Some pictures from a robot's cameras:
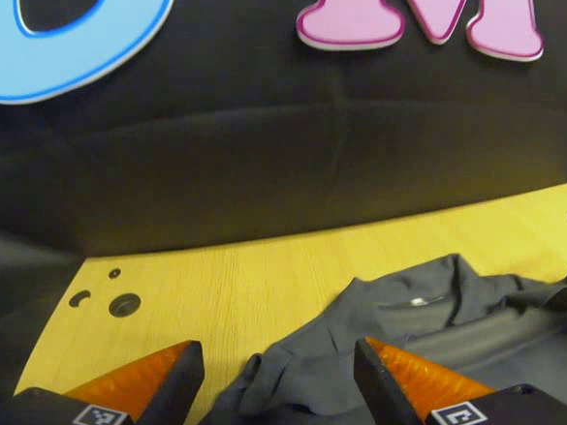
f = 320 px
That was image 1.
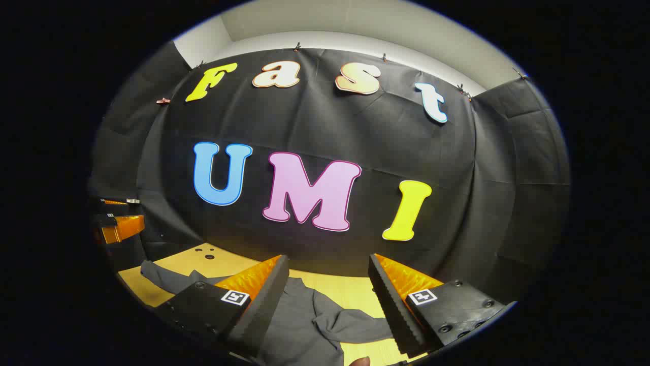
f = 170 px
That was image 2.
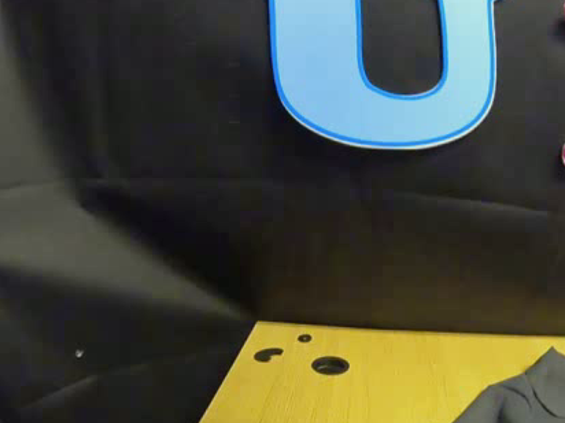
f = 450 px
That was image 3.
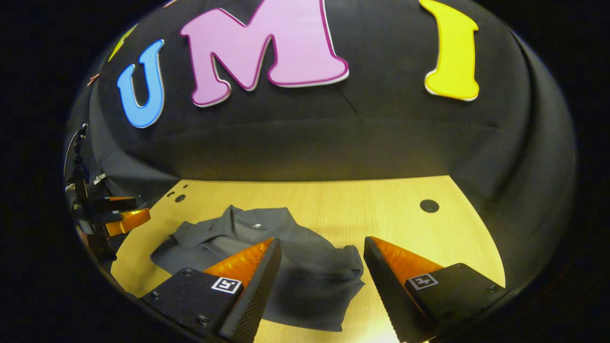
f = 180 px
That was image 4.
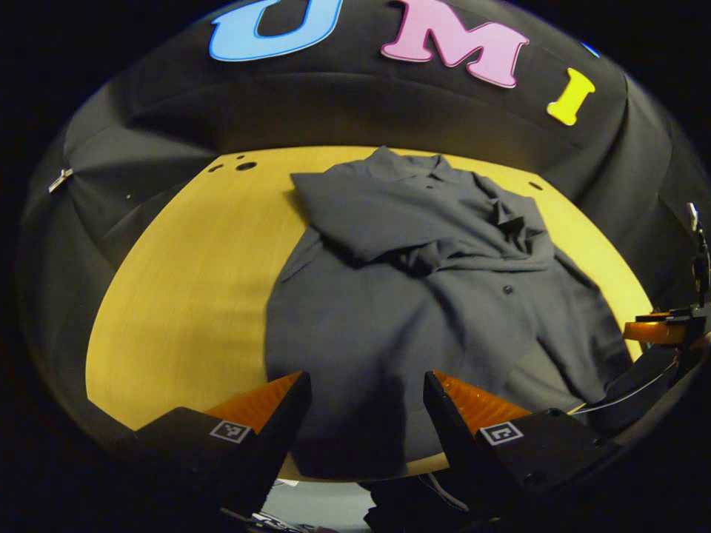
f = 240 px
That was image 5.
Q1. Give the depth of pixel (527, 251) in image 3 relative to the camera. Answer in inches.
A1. 23.2 inches

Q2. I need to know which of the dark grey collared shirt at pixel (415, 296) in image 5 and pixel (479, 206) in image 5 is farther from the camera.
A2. pixel (479, 206) in image 5

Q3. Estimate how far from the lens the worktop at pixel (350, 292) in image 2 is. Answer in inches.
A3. 23.2 inches

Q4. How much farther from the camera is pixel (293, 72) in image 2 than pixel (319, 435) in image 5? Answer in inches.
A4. 20.1 inches

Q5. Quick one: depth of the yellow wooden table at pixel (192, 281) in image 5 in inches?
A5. 9.7 inches

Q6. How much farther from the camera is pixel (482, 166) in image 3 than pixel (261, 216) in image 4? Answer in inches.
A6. 5.0 inches

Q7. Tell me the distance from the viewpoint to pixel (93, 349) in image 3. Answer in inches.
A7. 23.5 inches

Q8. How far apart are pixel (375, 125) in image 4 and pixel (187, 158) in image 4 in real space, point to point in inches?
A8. 23.5 inches

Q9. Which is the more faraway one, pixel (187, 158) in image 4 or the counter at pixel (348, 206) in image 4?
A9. pixel (187, 158) in image 4

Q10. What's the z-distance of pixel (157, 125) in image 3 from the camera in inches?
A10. 22.7 inches

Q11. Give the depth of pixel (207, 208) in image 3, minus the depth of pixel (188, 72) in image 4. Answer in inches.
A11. 13.9 inches

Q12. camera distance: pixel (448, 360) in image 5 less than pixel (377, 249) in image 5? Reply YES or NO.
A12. YES

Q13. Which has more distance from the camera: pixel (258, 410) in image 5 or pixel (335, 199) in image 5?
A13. pixel (335, 199) in image 5

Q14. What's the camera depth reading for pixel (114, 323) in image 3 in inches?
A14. 24.4 inches

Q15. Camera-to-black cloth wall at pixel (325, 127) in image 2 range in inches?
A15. 25.4 inches

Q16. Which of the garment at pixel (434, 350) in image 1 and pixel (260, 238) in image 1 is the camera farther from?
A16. pixel (260, 238) in image 1

